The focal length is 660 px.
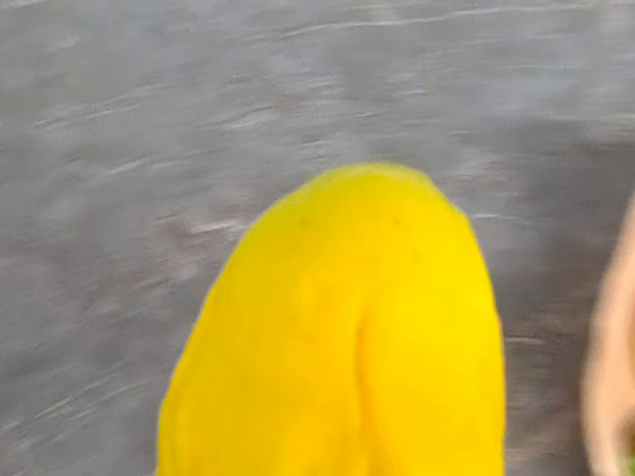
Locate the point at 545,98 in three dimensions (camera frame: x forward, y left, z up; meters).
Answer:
(0.346, -0.119, 0.068)

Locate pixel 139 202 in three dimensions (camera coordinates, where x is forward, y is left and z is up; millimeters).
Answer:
(275, 73, 14)

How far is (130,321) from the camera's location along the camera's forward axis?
25.4 cm

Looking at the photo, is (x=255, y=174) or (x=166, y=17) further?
(x=166, y=17)

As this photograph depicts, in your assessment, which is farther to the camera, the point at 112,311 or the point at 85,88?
the point at 85,88

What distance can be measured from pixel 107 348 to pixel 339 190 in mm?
189

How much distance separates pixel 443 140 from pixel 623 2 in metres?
0.162

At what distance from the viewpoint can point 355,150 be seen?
307 mm

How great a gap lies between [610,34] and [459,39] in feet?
0.314

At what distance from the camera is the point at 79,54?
297 millimetres

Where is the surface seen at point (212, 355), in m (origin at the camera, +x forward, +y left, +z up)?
(0.076, 0.012, -0.013)

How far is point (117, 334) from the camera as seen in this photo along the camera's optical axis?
0.251 metres

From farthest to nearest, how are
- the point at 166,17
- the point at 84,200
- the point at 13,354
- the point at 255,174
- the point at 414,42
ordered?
the point at 414,42
the point at 166,17
the point at 255,174
the point at 84,200
the point at 13,354

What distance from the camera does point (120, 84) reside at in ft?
0.969

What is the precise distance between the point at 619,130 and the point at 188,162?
224 mm

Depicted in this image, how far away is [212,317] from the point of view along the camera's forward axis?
80 millimetres

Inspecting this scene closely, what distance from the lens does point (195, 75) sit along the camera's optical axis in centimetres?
30.6

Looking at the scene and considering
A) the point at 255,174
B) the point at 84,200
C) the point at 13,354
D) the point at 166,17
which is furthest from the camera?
the point at 166,17

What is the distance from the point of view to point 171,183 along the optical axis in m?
0.281

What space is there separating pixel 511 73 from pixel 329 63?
0.098m

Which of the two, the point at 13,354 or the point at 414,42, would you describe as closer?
the point at 13,354

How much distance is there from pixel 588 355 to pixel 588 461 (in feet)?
0.142

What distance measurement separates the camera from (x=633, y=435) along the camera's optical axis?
0.815ft
